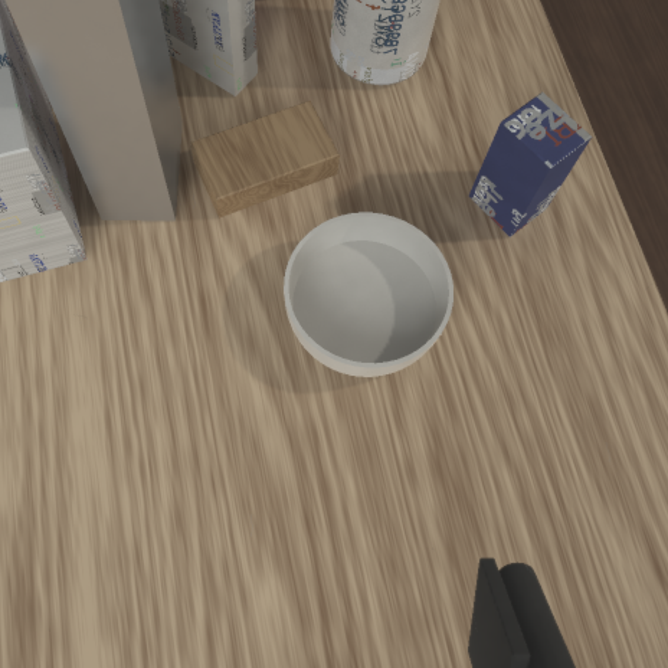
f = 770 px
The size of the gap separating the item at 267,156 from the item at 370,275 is 3.4 centimeters.
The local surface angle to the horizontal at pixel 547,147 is 0°.
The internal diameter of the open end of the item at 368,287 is 7.2 centimeters.
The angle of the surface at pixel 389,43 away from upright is 0°.
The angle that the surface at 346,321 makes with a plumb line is 90°.
